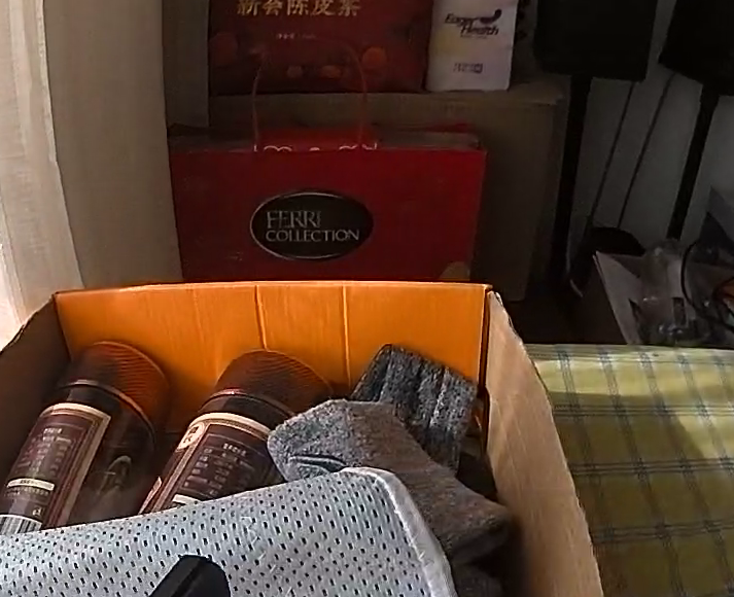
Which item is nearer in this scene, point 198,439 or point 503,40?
point 198,439

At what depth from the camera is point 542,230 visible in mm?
980

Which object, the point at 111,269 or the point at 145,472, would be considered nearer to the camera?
the point at 145,472

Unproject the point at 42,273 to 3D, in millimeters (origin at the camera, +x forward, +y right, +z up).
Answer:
(305, -172, 18)

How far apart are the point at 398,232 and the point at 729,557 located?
430 millimetres

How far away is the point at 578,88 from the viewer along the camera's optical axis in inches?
31.31

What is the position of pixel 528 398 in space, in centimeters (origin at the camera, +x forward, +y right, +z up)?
(24.9, 6.5, -4.0)

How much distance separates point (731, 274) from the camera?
29.67 inches

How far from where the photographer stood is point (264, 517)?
186mm

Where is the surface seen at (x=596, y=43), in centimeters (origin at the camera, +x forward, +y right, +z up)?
(69.7, 26.4, 32.0)

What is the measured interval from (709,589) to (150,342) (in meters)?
0.309

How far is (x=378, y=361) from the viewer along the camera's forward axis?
31.3 centimetres

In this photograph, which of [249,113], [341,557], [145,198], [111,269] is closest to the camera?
[341,557]

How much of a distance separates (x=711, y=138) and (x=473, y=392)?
3.098ft

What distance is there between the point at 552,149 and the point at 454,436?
2.318ft

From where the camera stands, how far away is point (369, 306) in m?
0.307

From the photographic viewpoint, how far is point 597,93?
94.7 centimetres

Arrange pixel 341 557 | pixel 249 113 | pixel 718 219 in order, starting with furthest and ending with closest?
1. pixel 718 219
2. pixel 249 113
3. pixel 341 557

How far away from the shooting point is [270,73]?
613 millimetres

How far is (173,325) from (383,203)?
0.321 meters

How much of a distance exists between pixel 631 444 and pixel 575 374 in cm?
6.3

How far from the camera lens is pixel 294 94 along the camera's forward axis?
0.625 m

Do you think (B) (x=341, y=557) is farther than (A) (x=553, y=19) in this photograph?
No
